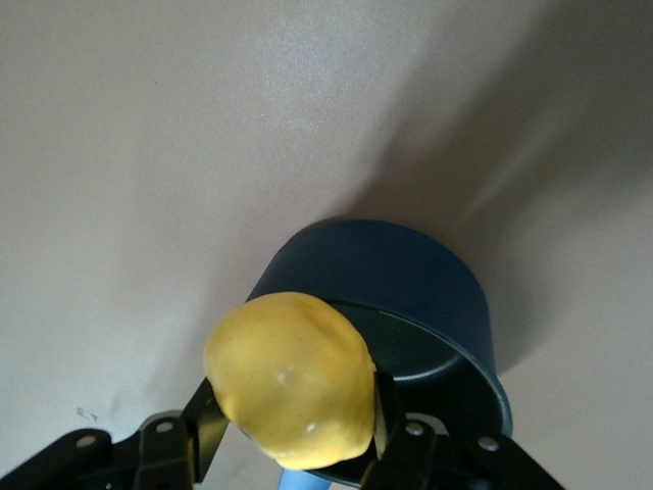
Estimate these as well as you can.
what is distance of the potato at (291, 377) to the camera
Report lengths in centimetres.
About 11.9 centimetres
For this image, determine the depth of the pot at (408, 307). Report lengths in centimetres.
About 18.3 centimetres
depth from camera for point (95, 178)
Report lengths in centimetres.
About 28.1 centimetres
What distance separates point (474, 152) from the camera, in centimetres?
About 20.5 centimetres
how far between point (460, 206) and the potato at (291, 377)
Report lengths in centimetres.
About 14.8 centimetres
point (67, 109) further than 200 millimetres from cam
Yes
